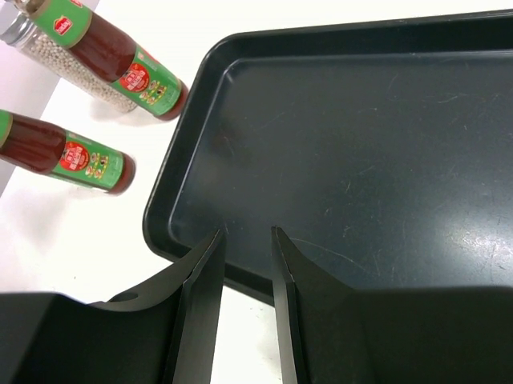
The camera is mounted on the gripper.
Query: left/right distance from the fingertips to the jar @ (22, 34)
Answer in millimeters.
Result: 222 millimeters left to line up with the jar @ (22, 34).
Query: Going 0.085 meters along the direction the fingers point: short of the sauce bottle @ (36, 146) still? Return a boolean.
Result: true
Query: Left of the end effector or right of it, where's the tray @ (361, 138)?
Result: Going by the photo, right.
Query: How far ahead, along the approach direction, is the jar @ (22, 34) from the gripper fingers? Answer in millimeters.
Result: Estimated 234 millimeters.
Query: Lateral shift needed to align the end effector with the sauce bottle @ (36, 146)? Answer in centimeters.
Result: 20.4 centimeters left, more or less.
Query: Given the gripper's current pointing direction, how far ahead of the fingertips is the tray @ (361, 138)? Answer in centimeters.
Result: 12.0 centimeters in the pointing direction.
